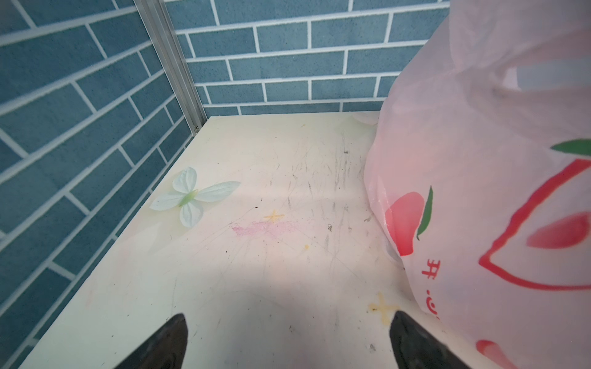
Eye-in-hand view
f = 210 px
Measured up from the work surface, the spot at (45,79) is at 5.5 inches.
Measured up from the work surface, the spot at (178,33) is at 5.3 inches.
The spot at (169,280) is 0.0 inches above the work surface.
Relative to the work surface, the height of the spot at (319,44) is 4.0 inches.
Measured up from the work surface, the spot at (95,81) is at 4.7 inches.
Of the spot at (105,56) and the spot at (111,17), the spot at (105,56) is lower.
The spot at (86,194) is 1.1 inches above the work surface.
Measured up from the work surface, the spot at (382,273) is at 0.0 inches.
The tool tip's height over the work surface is 3.4 inches.
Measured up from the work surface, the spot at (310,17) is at 5.4 inches.
